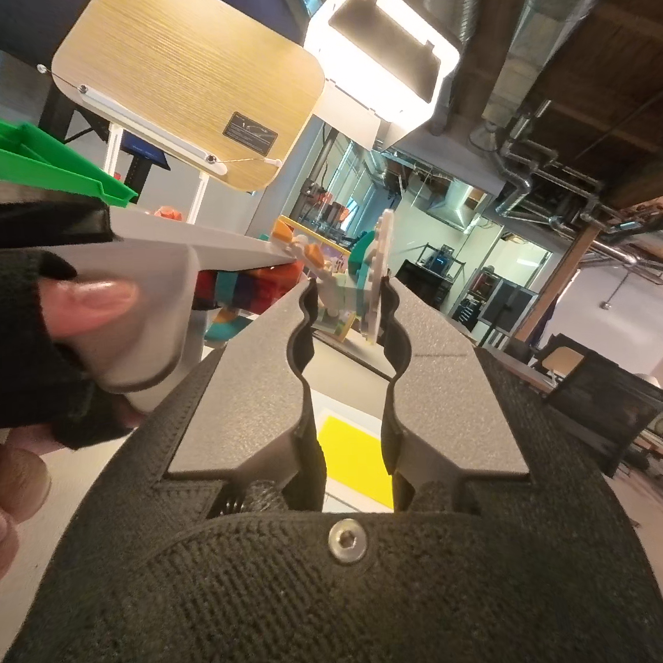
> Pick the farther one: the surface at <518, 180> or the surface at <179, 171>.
The surface at <518, 180>
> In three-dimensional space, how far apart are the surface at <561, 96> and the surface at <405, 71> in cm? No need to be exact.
Approx. 399 centimeters
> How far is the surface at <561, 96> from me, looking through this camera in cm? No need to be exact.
Approx. 307 centimeters
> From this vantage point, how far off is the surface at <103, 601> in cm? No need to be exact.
Approx. 5 centimeters
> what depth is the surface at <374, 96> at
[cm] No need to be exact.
Approx. 62 centimeters
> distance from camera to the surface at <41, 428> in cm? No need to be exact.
Approx. 12 centimeters
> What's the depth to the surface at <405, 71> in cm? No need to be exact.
Approx. 45 centimeters
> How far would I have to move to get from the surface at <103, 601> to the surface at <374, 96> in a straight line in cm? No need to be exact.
Approx. 77 centimeters
